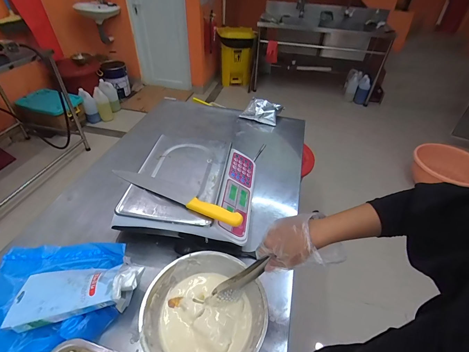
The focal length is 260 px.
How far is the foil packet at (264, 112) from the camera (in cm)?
115.1
